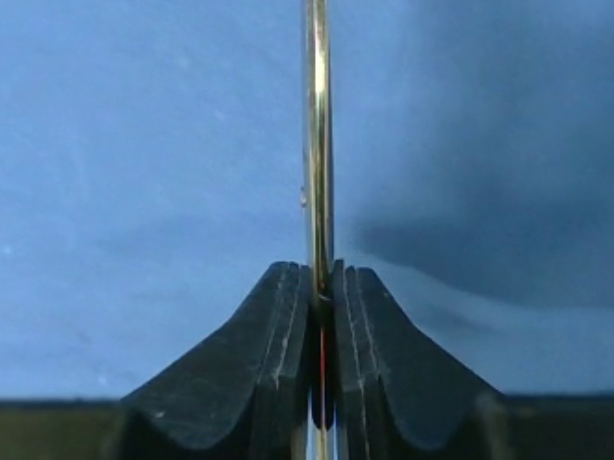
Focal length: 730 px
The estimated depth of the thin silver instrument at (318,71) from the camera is 145 mm.
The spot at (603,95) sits 128 mm from the camera.
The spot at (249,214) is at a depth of 177 mm.
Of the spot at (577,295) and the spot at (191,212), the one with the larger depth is the spot at (191,212).
